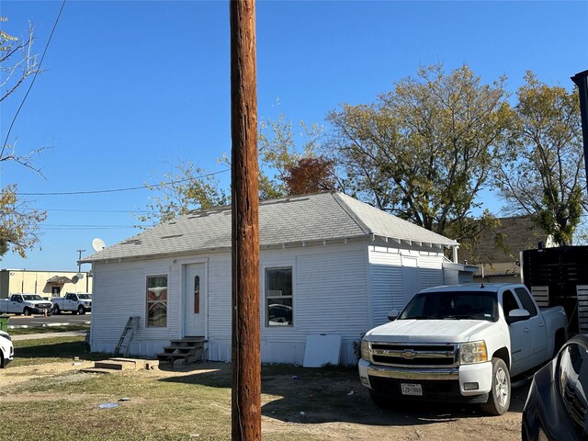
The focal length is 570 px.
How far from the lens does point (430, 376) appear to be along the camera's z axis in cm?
783

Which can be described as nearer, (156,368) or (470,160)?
(156,368)

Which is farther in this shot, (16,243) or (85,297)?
(85,297)

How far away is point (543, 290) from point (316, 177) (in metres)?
21.7

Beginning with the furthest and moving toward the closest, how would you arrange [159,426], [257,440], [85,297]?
[85,297] > [159,426] > [257,440]

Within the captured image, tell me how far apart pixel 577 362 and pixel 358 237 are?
1034 cm

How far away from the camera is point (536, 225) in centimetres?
3203

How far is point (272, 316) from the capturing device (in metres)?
15.8

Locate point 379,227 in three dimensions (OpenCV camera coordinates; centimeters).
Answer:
(231, 18, 1534)

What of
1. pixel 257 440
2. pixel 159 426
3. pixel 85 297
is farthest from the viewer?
pixel 85 297

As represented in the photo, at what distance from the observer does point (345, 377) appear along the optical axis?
41.1ft

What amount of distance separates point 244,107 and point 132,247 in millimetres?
15114

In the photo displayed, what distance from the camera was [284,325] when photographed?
15477mm

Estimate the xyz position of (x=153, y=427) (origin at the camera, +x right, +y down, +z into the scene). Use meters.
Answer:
(-1.89, 2.80, 7.72)

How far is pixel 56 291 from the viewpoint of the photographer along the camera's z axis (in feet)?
223

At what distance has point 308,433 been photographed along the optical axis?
7.47 metres

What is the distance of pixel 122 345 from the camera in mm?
18266

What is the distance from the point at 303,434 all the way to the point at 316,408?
1903 mm

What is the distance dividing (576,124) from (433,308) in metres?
24.2

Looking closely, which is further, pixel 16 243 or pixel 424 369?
pixel 16 243

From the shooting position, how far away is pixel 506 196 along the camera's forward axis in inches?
1296

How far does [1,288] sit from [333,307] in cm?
6010

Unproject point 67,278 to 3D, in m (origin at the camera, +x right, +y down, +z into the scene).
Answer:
(-26.40, 6.80, 66.62)
